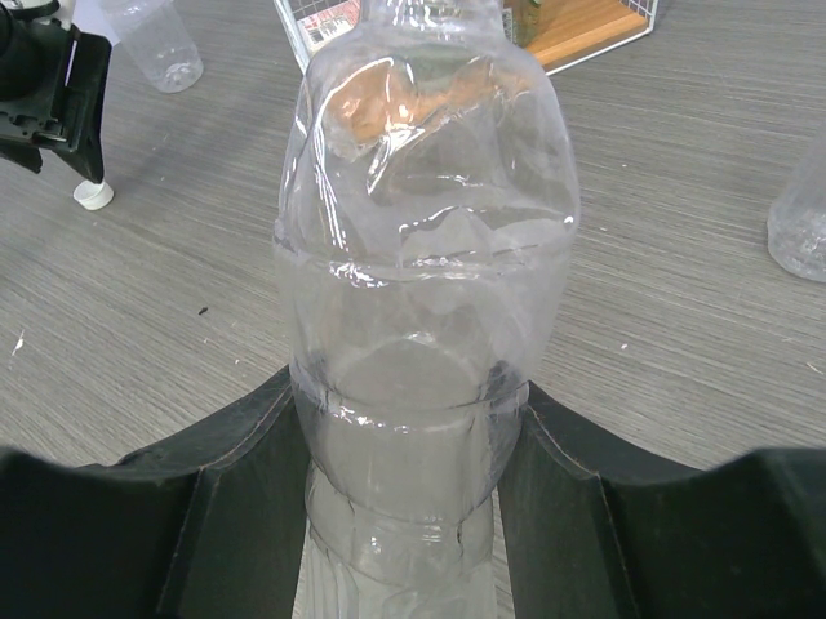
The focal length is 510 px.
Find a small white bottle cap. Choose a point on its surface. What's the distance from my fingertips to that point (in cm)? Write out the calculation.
Where the fingertips would meet: pixel (405, 370), depth ≈ 14.9 cm
Small white bottle cap: pixel (93, 196), depth ≈ 46.1 cm
Forward = object depth - fingertip depth = 46.1 - 14.9 = 31.2 cm
Right of the fingertips ≈ -29.4 cm
Down from the fingertips ≈ -12.2 cm
Distance = √(forward² + right² + down²) = √(31.2² + (-29.4)² + (-12.2)²) = 44.6 cm
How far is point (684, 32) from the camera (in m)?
0.438
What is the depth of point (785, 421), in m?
0.255
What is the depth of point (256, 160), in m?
0.461
